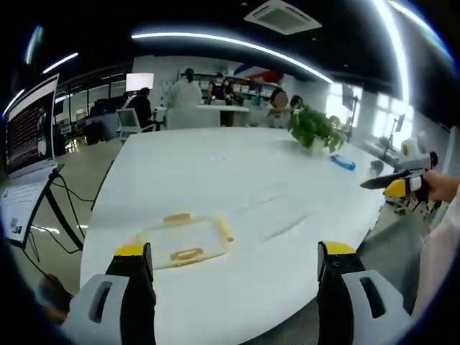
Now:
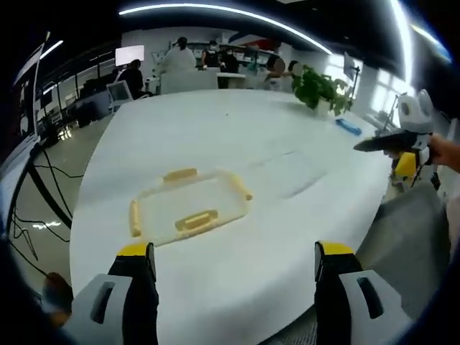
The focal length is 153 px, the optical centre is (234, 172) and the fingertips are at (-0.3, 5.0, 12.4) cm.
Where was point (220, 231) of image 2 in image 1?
[205, 264]
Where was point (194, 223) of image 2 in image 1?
[184, 256]
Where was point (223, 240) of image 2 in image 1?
[206, 271]
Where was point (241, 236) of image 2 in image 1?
[220, 269]
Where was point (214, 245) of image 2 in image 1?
[199, 274]
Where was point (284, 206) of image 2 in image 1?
[261, 247]
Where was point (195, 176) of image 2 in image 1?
[188, 219]
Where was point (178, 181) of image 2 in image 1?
[175, 222]
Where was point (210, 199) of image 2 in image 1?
[199, 239]
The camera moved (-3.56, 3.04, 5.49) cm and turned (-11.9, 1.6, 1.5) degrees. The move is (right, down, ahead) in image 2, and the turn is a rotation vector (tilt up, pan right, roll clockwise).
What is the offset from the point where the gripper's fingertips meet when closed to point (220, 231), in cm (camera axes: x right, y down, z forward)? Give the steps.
In image 1: (205, 264)
Lens distortion: too large to triangulate
Depth by eye ≈ 20.5 cm
Right of the camera ≈ -2.0 cm
Down from the camera ≈ 8.4 cm
From the fingertips = (right, down, depth) - fingertips = (-2.0, 8.4, 20.5) - (-0.3, 5.0, 12.4) = (-1.7, 3.4, 8.1) cm
Between the fingers? no
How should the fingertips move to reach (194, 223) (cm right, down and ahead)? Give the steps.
In image 1: (184, 256)
Lens distortion: too large to triangulate
Depth by eye ≈ 18.4 cm
Right of the camera ≈ -5.2 cm
Down from the camera ≈ 6.6 cm
From the fingertips = (right, down, depth) - fingertips = (-5.2, 6.6, 18.4) - (-0.3, 5.0, 12.4) = (-4.9, 1.6, 6.0) cm
Between the fingers? no
